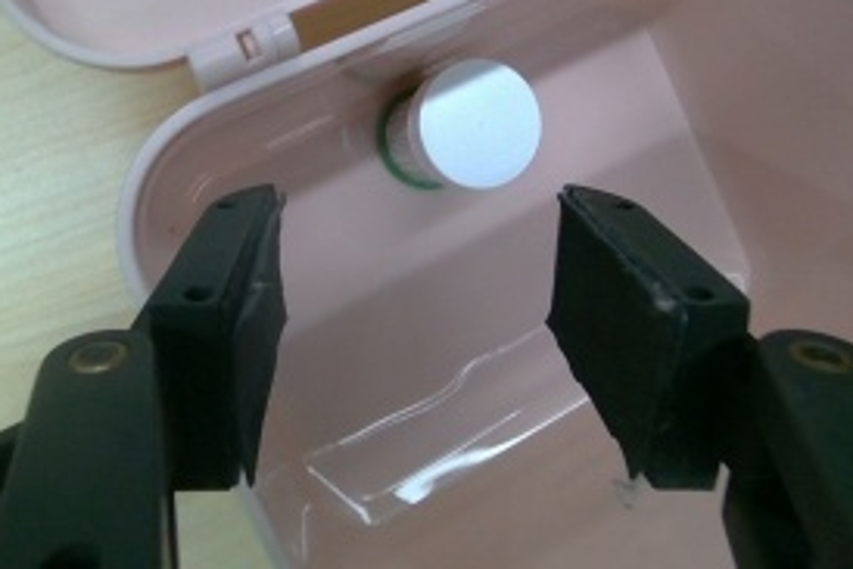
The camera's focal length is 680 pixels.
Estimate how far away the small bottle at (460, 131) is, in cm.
20.7
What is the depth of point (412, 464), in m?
0.26
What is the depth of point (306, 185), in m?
0.25
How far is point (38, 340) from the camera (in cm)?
23.2
